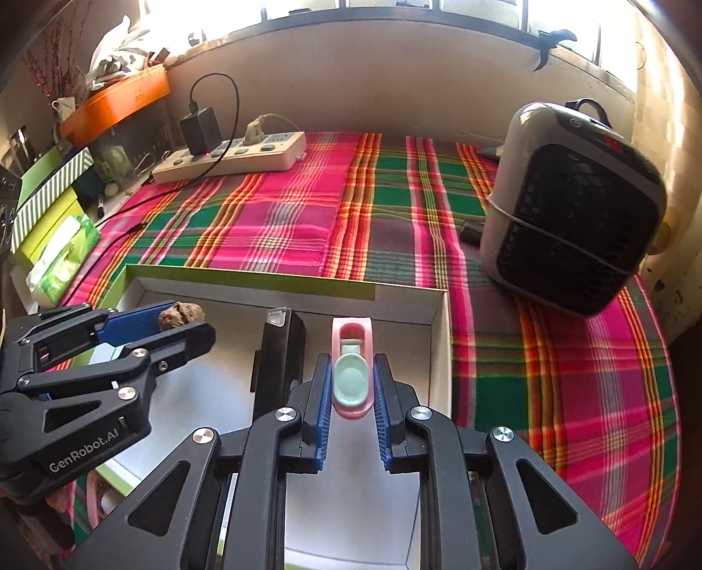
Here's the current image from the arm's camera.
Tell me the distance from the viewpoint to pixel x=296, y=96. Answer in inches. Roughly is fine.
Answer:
14in
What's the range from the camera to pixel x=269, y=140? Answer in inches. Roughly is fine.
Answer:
12in
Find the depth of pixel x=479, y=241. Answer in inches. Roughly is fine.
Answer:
8in
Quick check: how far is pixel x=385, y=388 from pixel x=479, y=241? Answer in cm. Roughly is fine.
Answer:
16cm
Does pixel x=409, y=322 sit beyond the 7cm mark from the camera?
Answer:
yes
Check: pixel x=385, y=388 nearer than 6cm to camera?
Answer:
no
